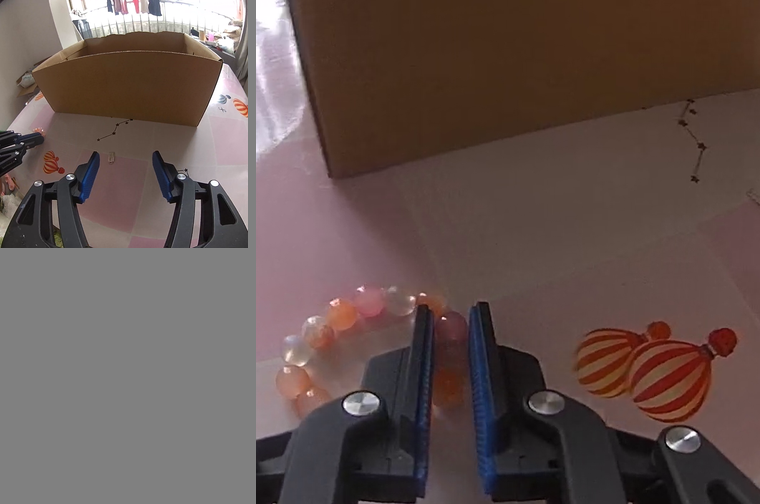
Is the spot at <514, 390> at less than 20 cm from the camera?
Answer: yes
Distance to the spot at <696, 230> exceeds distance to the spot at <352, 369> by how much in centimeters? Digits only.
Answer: 5
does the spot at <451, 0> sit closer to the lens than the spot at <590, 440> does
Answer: no
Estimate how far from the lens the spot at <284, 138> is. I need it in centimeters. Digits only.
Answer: 17
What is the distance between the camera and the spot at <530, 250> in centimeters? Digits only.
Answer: 15
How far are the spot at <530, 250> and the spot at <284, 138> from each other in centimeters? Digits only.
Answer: 12
